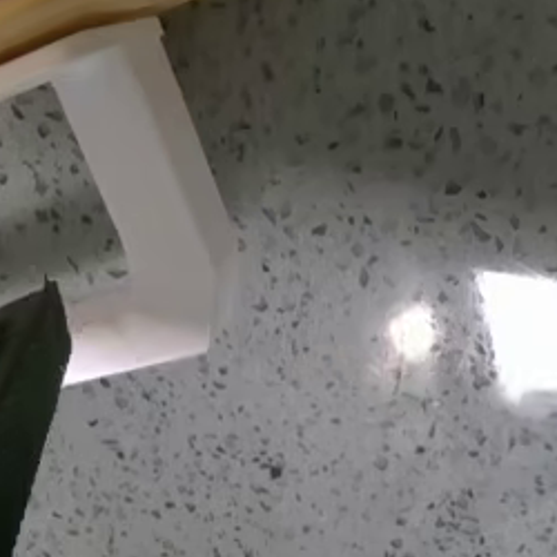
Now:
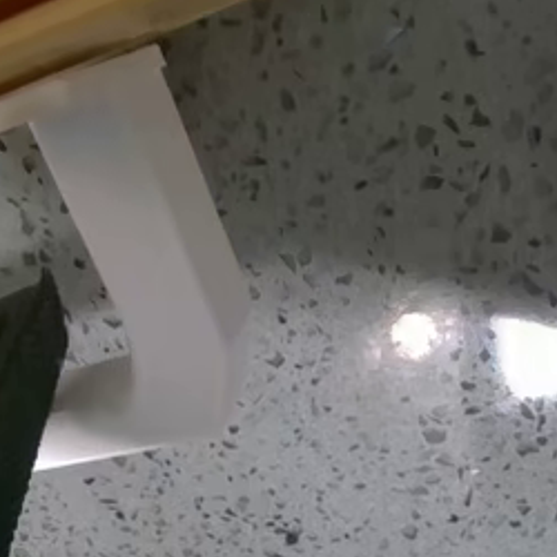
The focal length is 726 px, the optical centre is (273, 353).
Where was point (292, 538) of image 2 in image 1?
[276, 472]
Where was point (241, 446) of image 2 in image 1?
[230, 386]
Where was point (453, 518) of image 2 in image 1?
[419, 449]
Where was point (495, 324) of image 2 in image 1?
[450, 268]
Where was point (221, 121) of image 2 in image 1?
[211, 90]
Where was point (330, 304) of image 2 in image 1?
[307, 253]
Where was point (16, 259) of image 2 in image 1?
[30, 216]
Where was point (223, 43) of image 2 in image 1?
[212, 24]
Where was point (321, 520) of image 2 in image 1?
[302, 454]
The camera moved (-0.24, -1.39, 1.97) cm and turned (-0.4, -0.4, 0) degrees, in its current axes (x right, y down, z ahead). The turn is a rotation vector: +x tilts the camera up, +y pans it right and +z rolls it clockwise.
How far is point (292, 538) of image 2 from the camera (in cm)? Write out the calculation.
Same point in image 1: (276, 472)
Lens distortion: small
Without the rotation = (276, 472) rotated by (0.4, 0.4, 0) degrees = (281, 467)
Shift in y = 467 - 538 = -71 px
Pixels from centre = 467 - 353 = 114 px
Depth = (focal length * move down - pixels from centre * move ahead) / shift = (726 * (-1.39) - 114 * 1.97) / (-71) = (-1009.14 - 224.58) / (-71) = -1233.72 / (-71) = 17.4 cm
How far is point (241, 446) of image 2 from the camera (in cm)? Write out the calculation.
Same point in image 1: (230, 386)
Lens distortion: small
Without the rotation = (230, 386) rotated by (0.4, 0.4, 0) degrees = (235, 381)
Shift in y = 381 - 446 = -65 px
Pixels from centre = 381 - 353 = 28 px
Depth = (focal length * move down - pixels from centre * move ahead) / shift = (726 * (-1.39) - 28 * 1.97) / (-65) = (-1009.14 - 55.16) / (-65) = -1064.3 / (-65) = 16.4 cm
